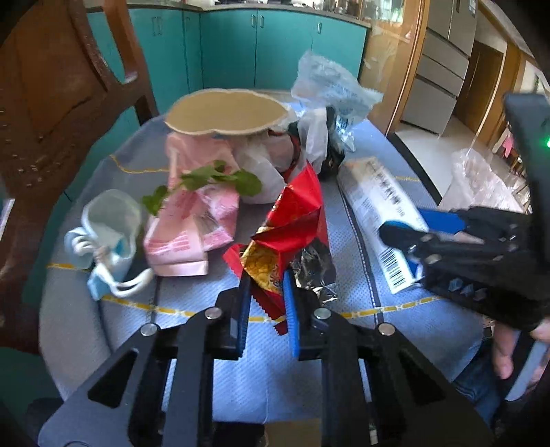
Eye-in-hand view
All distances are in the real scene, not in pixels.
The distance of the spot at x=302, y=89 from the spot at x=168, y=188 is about 6 inches.
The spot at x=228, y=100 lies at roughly 5 inches from the camera.
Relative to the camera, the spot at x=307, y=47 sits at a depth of 47 inches.
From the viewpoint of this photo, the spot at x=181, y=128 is 6 inches away.
